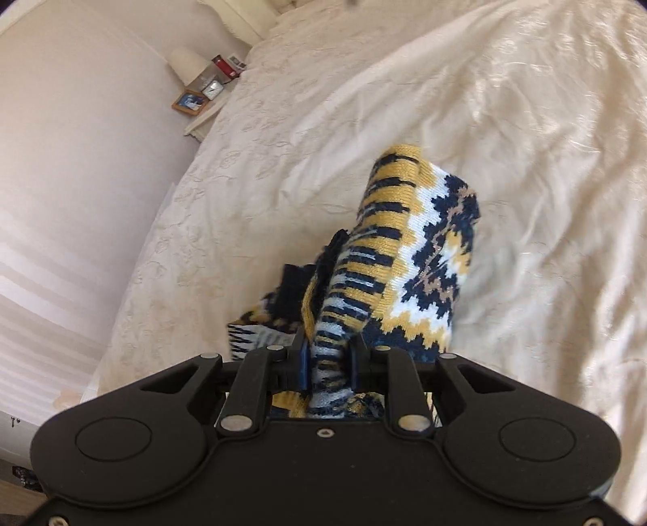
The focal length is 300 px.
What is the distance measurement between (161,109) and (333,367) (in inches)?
72.53

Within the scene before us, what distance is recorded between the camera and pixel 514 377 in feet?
0.67

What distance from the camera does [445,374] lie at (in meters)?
0.08

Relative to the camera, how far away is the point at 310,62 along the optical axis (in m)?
0.74

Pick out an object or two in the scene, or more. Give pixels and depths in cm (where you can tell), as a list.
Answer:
- sweater (404, 251): 13.3 cm
- wall (73, 170)

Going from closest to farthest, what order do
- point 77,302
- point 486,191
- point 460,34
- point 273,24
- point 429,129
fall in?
point 486,191
point 429,129
point 460,34
point 77,302
point 273,24

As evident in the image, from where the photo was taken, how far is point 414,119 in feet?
1.28

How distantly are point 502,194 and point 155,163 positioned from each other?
1632 mm

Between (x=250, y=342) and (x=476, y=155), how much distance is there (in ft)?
1.14

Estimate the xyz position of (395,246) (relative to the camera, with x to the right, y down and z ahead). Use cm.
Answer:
(3.0, -0.8, 13.2)

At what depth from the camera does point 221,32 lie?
124.0 centimetres

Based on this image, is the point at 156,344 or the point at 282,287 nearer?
the point at 282,287

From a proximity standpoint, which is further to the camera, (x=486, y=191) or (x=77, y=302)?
(x=77, y=302)

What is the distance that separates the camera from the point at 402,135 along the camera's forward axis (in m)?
0.39

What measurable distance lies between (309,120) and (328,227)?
11.58 inches

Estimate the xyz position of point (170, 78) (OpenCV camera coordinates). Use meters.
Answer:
(-0.959, -1.141, 1.387)

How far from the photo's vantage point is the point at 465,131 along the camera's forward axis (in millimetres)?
326

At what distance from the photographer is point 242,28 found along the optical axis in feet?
3.89
